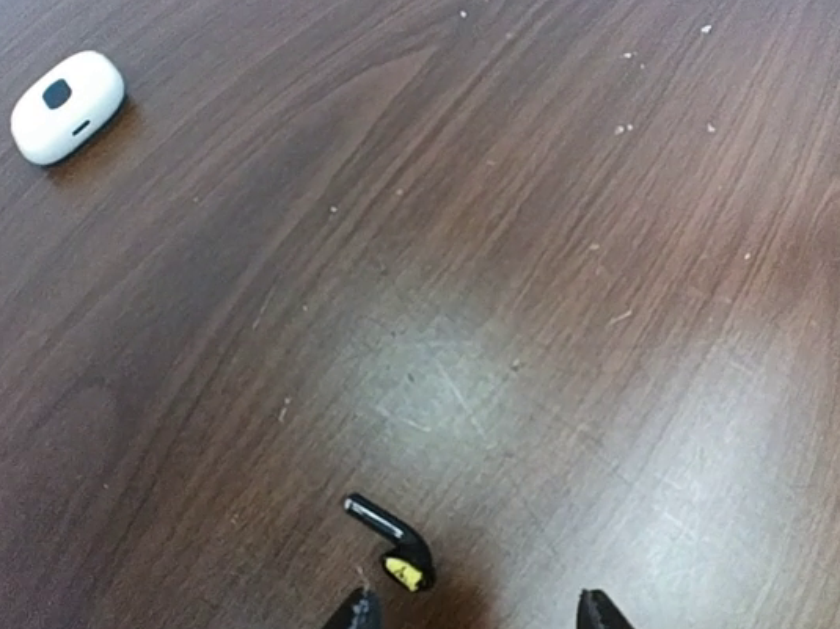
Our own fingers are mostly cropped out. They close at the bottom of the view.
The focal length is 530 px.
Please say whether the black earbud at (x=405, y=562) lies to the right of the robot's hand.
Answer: Nope.
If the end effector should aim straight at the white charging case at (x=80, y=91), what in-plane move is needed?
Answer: Adjust 16.0cm to the left and 11.4cm up.
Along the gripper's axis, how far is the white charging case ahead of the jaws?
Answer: 11.8cm forward.
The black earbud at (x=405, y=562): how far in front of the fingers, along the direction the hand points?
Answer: The black earbud at (x=405, y=562): 2.8cm.
